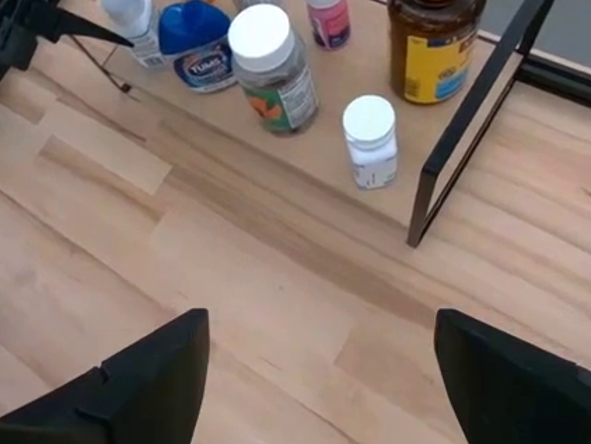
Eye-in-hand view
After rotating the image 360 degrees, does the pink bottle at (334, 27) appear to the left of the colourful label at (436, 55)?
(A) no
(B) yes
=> B
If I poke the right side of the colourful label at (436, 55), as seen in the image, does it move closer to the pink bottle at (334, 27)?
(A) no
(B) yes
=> B
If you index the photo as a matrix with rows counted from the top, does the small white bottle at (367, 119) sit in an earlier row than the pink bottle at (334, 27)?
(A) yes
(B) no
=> B
